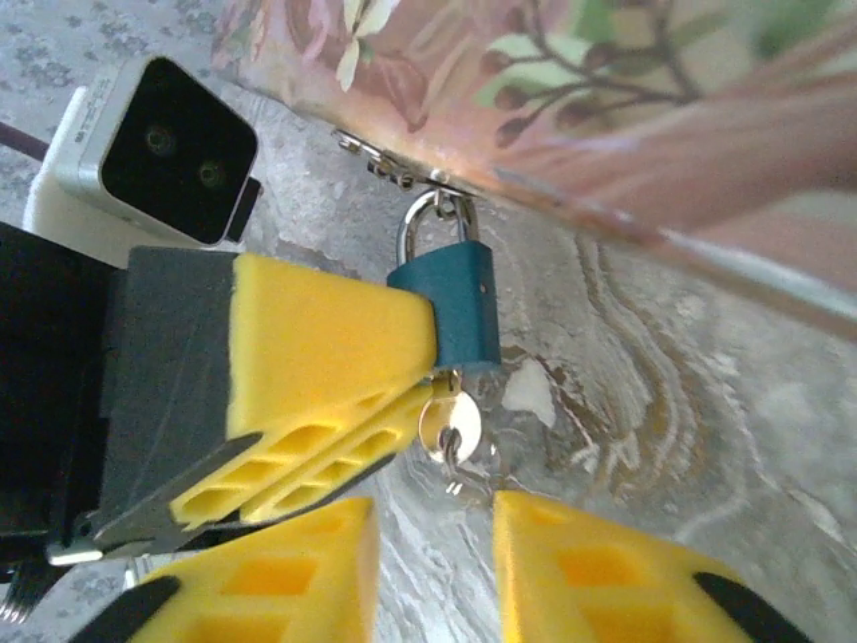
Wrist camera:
> I need the approach-axis distance from the fingertips to the padlock near (455, 302). I need it in cm. Return JSON.
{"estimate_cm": 2}
> Could you work out the full three-part move from my fingertips to the pink box near (603, 94)? I need it in cm. Return JSON. Count right and down and forward as positive.
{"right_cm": 1, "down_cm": -7, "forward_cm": -2}
> Is my end effector aligned on the padlock near (455, 302) inside 2cm? Return JSON.
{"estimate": false}
